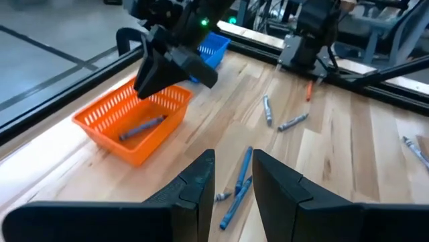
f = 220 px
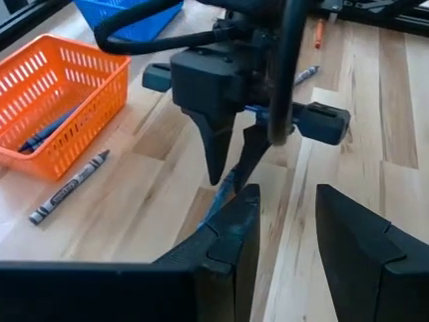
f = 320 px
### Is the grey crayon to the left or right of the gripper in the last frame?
left

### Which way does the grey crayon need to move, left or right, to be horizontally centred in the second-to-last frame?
left

